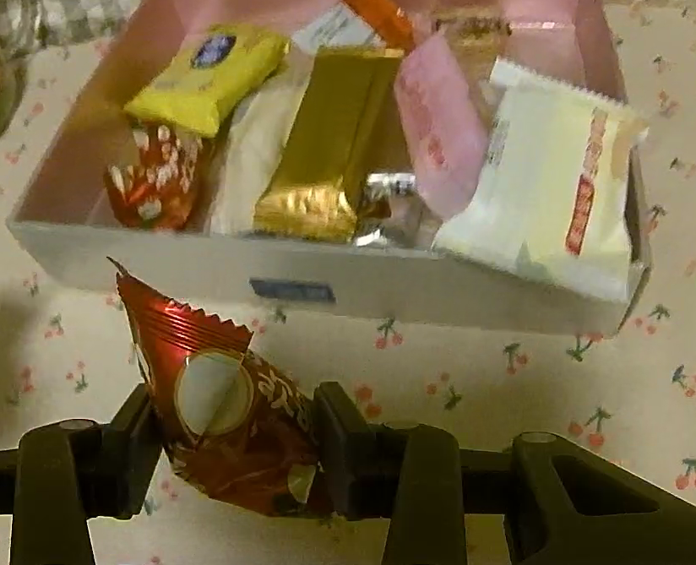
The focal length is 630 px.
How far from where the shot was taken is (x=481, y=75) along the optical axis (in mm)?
295

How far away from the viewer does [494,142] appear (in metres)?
0.203

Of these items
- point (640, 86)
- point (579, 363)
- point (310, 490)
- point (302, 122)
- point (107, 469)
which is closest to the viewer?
point (107, 469)

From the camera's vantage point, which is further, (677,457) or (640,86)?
(640,86)

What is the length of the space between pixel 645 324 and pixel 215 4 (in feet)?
0.974

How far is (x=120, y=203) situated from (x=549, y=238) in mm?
175

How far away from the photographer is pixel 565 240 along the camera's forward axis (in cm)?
19.3

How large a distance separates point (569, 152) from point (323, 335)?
4.50 inches

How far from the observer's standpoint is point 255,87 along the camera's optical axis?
0.318m

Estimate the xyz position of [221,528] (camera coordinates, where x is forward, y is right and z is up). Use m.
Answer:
(0.207, -0.042, -0.087)

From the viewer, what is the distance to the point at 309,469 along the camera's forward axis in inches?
5.03

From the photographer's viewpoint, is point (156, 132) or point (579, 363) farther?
point (156, 132)

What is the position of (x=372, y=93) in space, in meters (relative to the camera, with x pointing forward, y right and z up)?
(0.267, 0.012, 0.082)

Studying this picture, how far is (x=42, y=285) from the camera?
28.4 cm

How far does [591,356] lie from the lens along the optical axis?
0.732 ft

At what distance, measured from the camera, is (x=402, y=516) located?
73 millimetres

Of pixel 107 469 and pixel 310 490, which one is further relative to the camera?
pixel 310 490

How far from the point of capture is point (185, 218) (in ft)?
0.887

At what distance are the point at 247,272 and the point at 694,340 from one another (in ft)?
0.578

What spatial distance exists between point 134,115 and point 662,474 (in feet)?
0.975

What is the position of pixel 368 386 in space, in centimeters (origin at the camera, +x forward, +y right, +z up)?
(23.0, 0.8, -3.8)

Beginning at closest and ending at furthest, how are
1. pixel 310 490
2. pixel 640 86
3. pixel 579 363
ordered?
pixel 310 490 → pixel 579 363 → pixel 640 86

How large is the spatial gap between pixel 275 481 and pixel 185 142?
19.3 centimetres
